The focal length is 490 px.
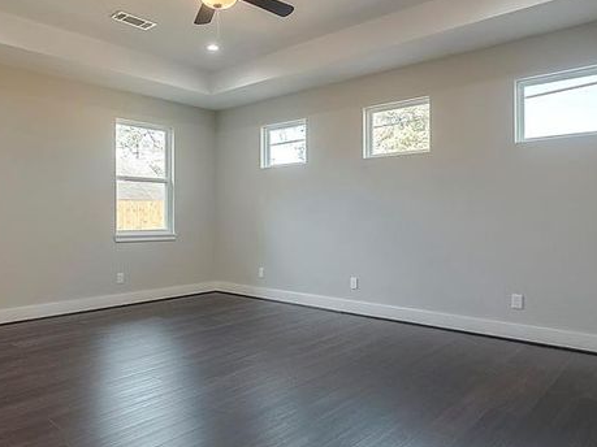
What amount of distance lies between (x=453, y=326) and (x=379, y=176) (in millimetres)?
1700

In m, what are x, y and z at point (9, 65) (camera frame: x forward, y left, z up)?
(4.74, 3.03, 1.66)

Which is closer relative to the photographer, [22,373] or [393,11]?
[22,373]

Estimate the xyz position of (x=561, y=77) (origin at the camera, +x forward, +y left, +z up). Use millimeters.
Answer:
(4348, -2266, 1295)

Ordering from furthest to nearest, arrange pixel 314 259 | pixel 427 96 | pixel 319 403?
pixel 314 259
pixel 427 96
pixel 319 403

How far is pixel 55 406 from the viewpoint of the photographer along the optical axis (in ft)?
9.33

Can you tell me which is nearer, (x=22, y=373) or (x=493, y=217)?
(x=22, y=373)

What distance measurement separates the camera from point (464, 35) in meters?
4.31

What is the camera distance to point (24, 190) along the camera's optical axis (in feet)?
16.3

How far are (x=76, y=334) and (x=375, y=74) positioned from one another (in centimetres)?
409

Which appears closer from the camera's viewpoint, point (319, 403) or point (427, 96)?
point (319, 403)

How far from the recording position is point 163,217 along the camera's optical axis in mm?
6522

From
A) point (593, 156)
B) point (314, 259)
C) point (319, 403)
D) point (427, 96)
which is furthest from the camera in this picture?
point (314, 259)

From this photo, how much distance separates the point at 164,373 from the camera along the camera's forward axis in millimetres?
3472

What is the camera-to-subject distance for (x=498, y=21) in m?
3.99

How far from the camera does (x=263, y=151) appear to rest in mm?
6592

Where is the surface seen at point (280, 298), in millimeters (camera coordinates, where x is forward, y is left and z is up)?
(6408, 260, -929)

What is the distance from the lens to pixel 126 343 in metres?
4.21

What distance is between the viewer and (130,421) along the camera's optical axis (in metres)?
2.67

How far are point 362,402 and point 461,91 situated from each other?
3201mm

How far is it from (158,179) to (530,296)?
449cm

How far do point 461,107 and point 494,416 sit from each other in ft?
9.78

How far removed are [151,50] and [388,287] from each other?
12.2 feet
